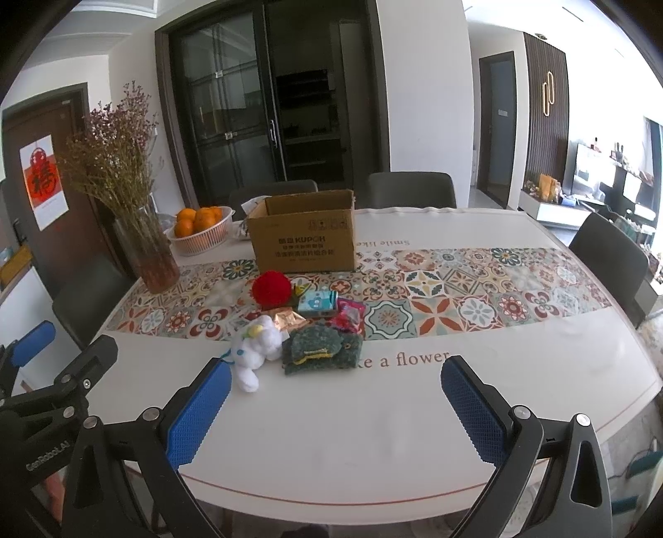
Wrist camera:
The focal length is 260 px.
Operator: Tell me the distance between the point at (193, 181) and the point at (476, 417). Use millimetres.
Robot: Around 2188mm.
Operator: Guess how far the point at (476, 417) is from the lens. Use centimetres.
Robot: Around 7.3cm.
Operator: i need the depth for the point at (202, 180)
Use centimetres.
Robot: Around 170.3cm.
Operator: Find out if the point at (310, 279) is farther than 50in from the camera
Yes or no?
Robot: No.
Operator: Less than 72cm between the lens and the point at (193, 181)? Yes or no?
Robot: No.
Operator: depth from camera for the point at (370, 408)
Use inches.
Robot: Around 13.0in.
